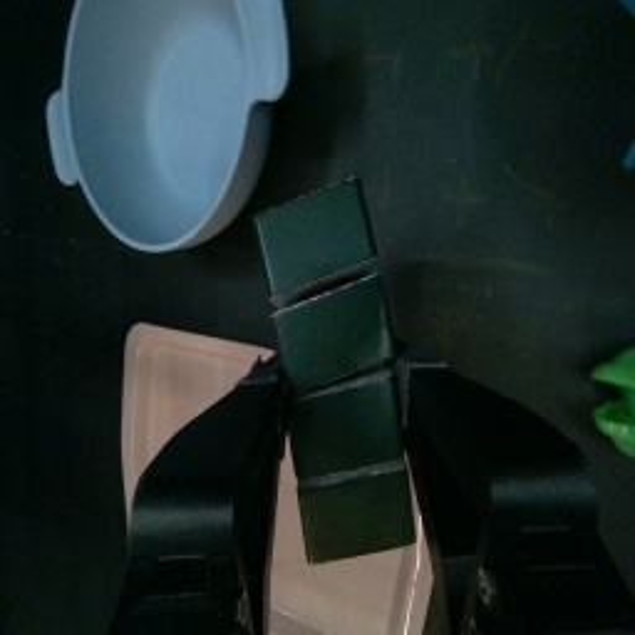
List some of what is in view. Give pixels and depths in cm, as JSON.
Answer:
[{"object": "green sushi roll", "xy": [331, 348], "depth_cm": 12.0}, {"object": "plate", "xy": [199, 373], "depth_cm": 24.2}]

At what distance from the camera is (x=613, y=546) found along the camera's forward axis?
0.173 meters

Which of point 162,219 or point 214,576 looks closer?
point 214,576

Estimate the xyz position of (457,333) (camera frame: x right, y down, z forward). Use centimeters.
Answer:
(6.8, 0.7, 19.2)

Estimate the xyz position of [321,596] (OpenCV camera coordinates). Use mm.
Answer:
(1, 127, 233)

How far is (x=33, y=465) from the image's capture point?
0.313m

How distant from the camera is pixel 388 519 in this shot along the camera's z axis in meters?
0.119

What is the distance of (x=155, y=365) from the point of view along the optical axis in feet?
0.833

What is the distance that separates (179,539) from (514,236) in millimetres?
170

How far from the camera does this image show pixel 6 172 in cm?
30.1

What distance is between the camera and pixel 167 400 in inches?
9.99

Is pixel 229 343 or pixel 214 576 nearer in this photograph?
pixel 214 576

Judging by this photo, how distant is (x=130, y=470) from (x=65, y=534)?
3.92 inches

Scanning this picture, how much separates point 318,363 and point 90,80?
186mm

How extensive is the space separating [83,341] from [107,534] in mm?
110

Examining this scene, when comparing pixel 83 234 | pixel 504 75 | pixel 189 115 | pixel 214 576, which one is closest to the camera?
pixel 214 576

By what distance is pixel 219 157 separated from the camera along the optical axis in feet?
0.721

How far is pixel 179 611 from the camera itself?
0.214 feet
